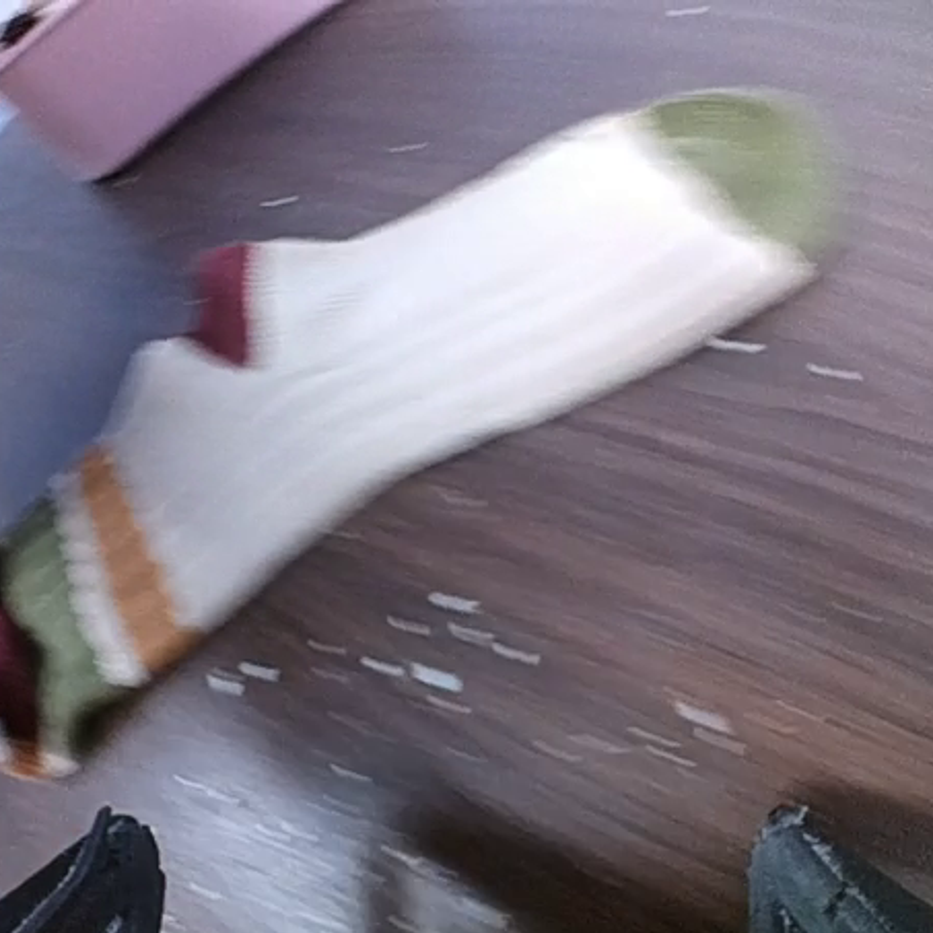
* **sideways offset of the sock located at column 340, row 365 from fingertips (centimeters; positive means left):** +3
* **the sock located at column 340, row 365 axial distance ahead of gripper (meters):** 0.10
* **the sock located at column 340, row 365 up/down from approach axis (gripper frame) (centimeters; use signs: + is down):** -5
